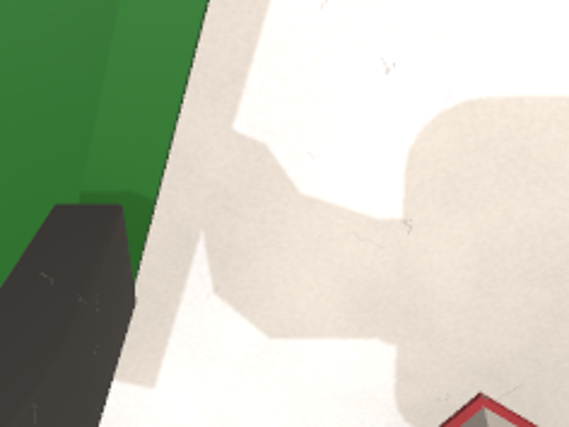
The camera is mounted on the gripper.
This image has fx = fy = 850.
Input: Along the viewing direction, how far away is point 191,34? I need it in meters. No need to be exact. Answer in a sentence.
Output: The depth is 0.08 meters.
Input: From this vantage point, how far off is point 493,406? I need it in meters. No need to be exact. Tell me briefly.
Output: 0.14 meters, roughly.
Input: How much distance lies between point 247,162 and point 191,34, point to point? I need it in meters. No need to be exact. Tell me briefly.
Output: roughly 0.04 meters
